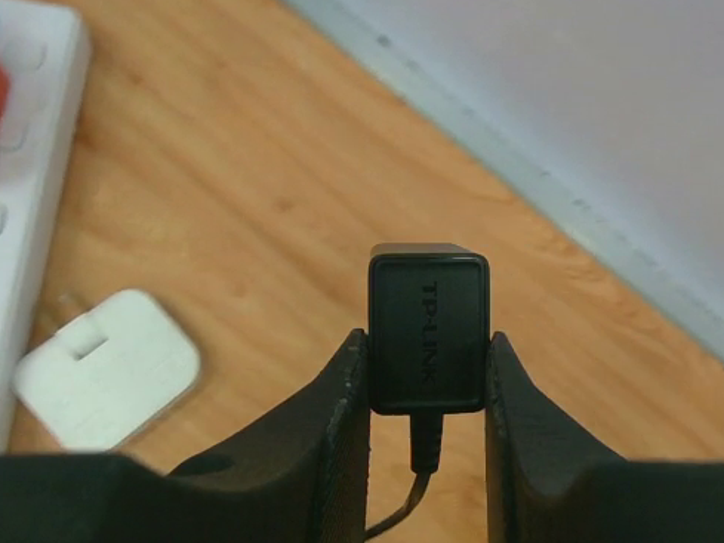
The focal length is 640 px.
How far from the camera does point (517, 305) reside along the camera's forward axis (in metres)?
0.36

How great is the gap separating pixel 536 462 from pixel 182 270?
28.4 centimetres

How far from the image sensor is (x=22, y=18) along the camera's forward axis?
32.6 cm

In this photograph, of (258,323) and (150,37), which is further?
(150,37)

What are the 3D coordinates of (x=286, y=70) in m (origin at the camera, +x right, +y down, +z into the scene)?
(-0.042, -0.116, 0.376)

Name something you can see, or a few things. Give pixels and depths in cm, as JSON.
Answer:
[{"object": "black rectangular plug adapter", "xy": [428, 327], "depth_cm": 13.3}]

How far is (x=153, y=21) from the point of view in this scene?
1.219 ft

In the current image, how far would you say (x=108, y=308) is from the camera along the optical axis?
30.9cm

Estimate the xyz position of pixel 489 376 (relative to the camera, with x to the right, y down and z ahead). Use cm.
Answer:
(2.4, 2.0, 11.7)

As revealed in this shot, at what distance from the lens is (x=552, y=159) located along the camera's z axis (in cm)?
38.3

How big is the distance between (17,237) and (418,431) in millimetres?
230

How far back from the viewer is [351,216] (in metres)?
0.36

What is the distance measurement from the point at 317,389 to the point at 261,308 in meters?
0.23

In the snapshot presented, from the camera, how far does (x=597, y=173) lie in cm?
36.8

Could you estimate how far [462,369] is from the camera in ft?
0.44

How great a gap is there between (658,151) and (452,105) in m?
0.13

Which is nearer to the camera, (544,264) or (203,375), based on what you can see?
(203,375)

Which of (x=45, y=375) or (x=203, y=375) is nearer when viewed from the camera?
(x=45, y=375)
